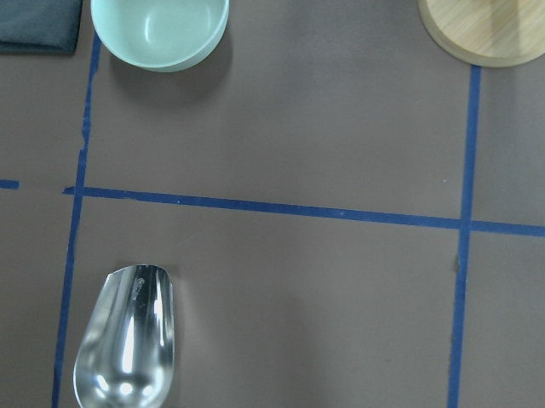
Tell me the distance between the spot at column 295, row 56 and the spot at column 111, row 262. I need it in cm. Use a full sentence.
The actual distance between the spot at column 295, row 56 and the spot at column 111, row 262 is close to 29.1 centimetres.

Tell me how far into the scene the spot at column 157, row 372 sits, measured from the camera. I need it in cm. Use a full sentence.
The spot at column 157, row 372 has a depth from the camera of 38.3 centimetres.

Quick one: depth of the spot at column 117, row 253 (cm)? Use a full sentence.
The estimated depth of the spot at column 117, row 253 from the camera is 42.0 centimetres.

Quick one: depth of the spot at column 295, row 56 (cm)? Use a full sentence.
The depth of the spot at column 295, row 56 is 40.9 centimetres.

